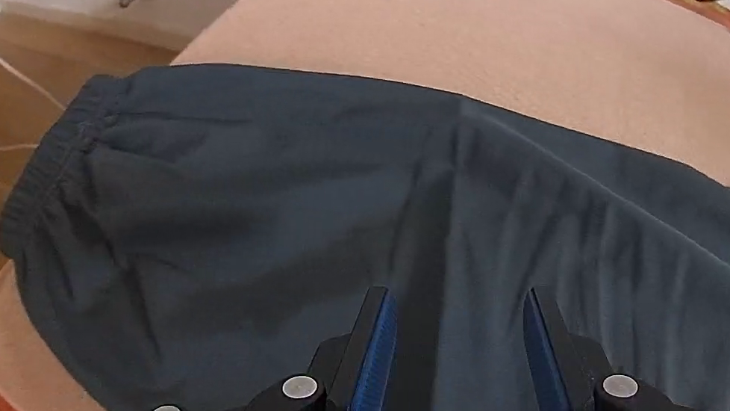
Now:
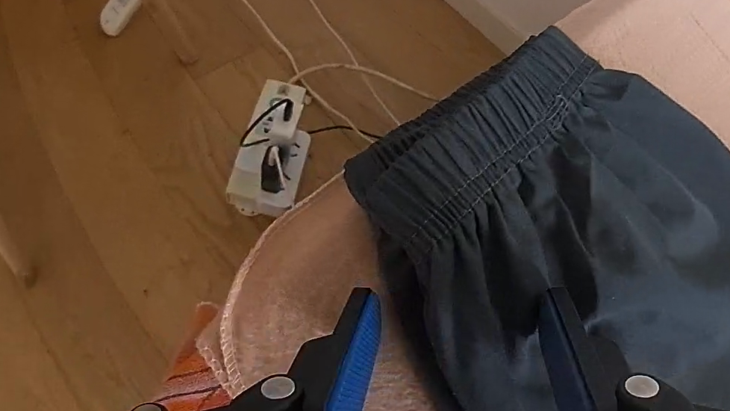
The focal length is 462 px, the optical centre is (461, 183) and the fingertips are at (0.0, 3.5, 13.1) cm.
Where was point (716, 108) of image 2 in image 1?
[329, 36]
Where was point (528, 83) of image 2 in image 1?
[60, 127]
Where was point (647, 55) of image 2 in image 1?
[245, 32]
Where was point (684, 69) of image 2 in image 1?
[292, 21]
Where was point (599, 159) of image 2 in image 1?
[113, 146]
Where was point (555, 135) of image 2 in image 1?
[84, 149]
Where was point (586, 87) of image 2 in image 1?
[108, 102]
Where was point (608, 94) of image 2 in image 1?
[124, 96]
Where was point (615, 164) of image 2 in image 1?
[131, 140]
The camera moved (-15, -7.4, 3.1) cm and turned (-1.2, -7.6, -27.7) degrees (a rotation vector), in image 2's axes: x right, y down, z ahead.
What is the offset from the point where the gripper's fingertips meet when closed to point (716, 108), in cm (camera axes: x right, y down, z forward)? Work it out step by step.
Same point in image 1: (329, 36)
Lens distortion: too large to triangulate
Estimated depth ≈ 24.5 cm
Right of the camera ≈ 15.4 cm
Down from the camera ≈ -4.5 cm
From the fingertips = (right, down, depth) - fingertips = (15.4, -4.5, 24.5) - (0.0, 3.5, 13.1) = (15.4, -8.0, 11.4) cm
If I closed now, would that point be between the fingertips? no
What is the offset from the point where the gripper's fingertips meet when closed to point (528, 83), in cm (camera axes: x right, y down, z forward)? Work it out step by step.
Same point in image 1: (60, 127)
Lens distortion: too large to triangulate
Estimated depth ≈ 14.2 cm
Right of the camera = (x - centre x) × depth / focal length = (528 - 461) × 14.2 / 462 = 2.1 cm
Down from the camera = (y - centre y) × depth / focal length = (83 - 183) × 14.2 / 462 = -3.1 cm
From the fingertips = (right, down, depth) - fingertips = (2.1, -3.1, 14.2) - (0.0, 3.5, 13.1) = (2.1, -6.6, 1.1) cm
If I closed now, would that point be between the fingertips? no
